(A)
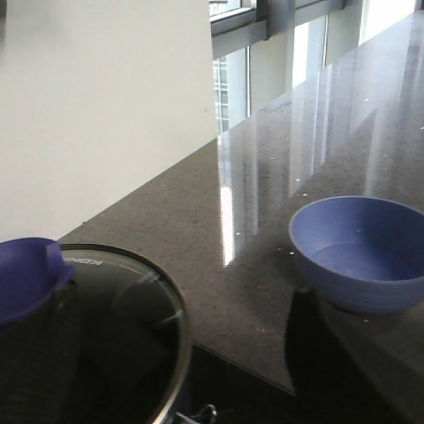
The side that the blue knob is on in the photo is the left.
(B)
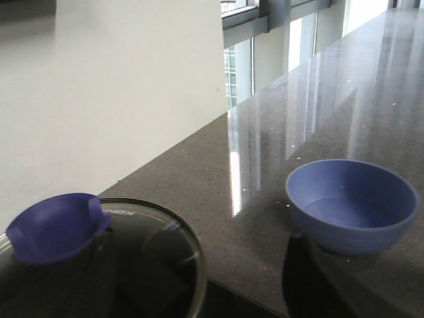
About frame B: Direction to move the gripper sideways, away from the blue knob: right.
